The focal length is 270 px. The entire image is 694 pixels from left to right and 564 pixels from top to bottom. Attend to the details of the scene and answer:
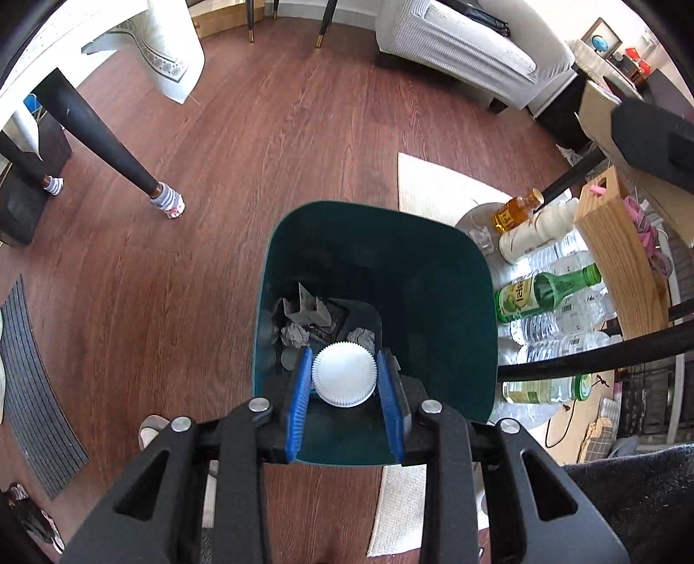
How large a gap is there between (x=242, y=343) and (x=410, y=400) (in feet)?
1.37

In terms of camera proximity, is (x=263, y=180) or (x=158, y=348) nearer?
(x=158, y=348)

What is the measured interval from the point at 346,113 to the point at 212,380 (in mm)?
751

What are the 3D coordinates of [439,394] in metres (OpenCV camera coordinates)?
(0.119, 0.134, 0.300)

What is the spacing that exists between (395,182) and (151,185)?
0.54 metres

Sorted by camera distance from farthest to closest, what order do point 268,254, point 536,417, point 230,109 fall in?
point 230,109, point 536,417, point 268,254

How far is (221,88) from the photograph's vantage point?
60.2 centimetres

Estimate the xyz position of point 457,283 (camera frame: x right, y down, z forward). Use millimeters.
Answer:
(132, -5, 293)

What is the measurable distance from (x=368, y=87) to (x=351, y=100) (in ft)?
0.42

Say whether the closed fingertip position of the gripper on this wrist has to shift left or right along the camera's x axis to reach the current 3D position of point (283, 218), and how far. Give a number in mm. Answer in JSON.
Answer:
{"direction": "left", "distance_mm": 50}

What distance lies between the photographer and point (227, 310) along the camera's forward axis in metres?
0.46

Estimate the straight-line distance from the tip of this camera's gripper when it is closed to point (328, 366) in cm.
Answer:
1.0

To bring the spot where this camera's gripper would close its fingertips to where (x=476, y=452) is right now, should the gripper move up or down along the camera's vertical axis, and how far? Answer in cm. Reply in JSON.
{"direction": "down", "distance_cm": 1.7}

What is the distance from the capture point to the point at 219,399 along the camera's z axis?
0.41 m

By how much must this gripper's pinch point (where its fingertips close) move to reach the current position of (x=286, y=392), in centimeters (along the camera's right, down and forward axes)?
(-2.1, 0.4, -4.0)

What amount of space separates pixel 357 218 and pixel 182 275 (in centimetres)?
38.6

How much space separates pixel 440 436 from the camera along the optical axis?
6.5 cm

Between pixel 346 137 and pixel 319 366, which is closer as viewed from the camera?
pixel 319 366

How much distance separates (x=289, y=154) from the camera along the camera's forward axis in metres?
0.57

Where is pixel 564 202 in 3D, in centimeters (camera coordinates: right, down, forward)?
(36.1, -13.9, 31.1)

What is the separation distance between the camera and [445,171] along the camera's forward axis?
2.192 ft

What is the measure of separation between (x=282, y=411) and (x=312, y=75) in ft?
3.21

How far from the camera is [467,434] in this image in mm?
65

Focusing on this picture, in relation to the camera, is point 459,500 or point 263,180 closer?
point 459,500

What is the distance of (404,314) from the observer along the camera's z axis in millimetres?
419

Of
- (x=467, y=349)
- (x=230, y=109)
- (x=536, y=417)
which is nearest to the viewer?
(x=467, y=349)

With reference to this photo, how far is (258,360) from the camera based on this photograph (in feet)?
0.65
